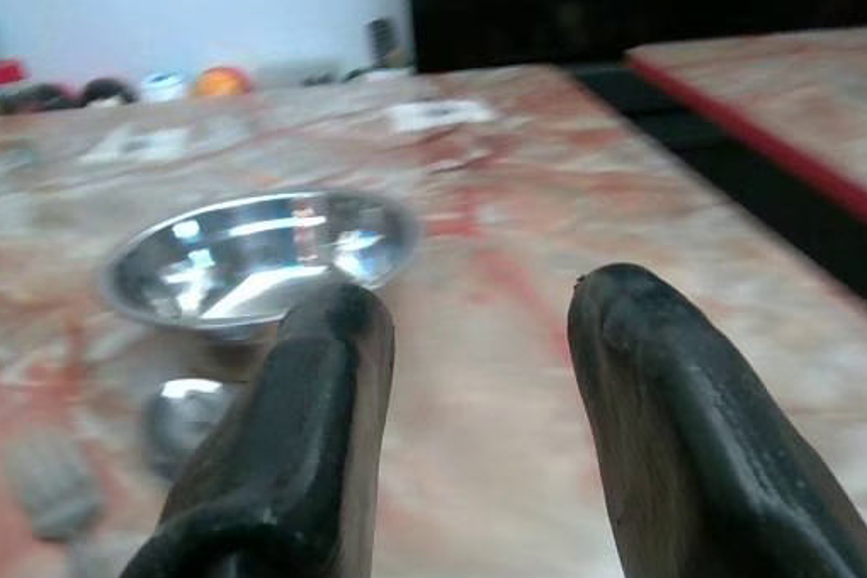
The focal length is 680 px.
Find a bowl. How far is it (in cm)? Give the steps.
Position in the image: (262, 255)
Edge pixels: (121, 309), (405, 214)
Size in pixels = sqrt((405 - 121)**2 + (309 - 214)**2) = 299 px
Real size ~ 15.1 cm
Distance from the camera = focal length * real size / size in pixels = 680 * 15.1 / 299 = 34.3 cm
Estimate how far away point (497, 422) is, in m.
0.293
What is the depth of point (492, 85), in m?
0.917
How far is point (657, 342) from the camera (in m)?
0.072
